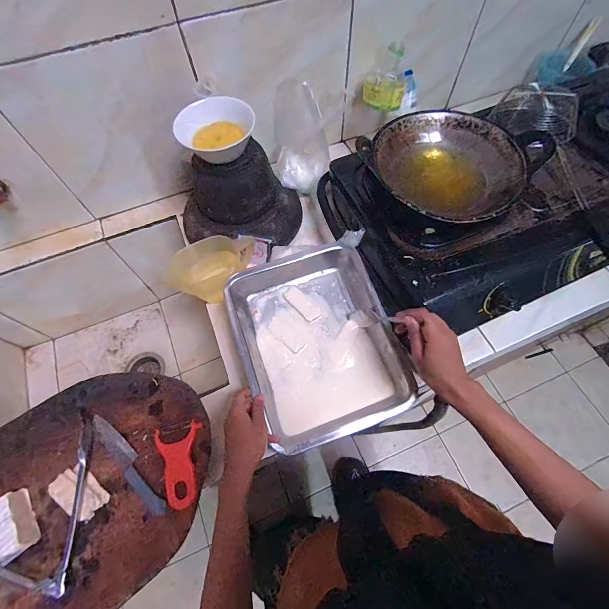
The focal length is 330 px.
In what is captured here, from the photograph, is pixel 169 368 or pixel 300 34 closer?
pixel 300 34

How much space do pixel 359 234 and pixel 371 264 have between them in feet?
0.22

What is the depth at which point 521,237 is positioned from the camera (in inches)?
21.06

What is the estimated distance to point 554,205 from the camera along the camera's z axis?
1.788ft

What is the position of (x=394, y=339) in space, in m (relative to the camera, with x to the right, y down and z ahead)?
(0.143, 0.056, 0.520)

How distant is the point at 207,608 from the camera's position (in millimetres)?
319

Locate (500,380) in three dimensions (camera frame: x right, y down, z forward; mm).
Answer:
(761, 293, 1264)

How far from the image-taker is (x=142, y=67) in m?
0.52

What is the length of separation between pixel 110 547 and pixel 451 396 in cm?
49.2

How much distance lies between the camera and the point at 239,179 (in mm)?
572

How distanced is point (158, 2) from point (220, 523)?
0.69m

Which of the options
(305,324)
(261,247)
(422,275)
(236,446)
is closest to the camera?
(236,446)

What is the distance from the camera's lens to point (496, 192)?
0.51m

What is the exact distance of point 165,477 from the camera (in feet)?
1.52

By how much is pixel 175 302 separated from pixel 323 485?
817 mm

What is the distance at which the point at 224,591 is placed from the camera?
0.33 meters

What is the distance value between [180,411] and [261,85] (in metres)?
0.59

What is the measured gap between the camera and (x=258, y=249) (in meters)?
0.62

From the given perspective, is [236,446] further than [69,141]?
No

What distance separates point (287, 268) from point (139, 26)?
41.9 cm

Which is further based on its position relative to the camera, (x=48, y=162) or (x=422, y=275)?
(x=48, y=162)

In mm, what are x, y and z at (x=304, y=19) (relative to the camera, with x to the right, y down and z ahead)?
(0, -488, 559)

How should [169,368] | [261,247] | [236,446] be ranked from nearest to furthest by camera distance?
[236,446]
[261,247]
[169,368]
